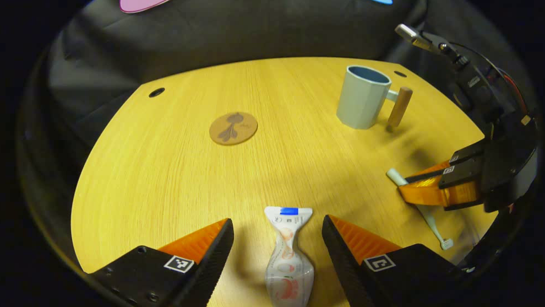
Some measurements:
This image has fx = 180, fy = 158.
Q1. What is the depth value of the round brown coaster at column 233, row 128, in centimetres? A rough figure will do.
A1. 27 centimetres

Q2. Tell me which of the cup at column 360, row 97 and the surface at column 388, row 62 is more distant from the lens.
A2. The surface at column 388, row 62

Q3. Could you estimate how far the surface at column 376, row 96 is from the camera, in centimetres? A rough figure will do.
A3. 21 centimetres

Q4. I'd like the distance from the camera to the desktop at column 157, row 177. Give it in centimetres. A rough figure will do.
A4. 22 centimetres

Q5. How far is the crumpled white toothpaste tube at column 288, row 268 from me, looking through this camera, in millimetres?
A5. 122 millimetres

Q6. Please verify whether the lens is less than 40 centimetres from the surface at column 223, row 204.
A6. Yes

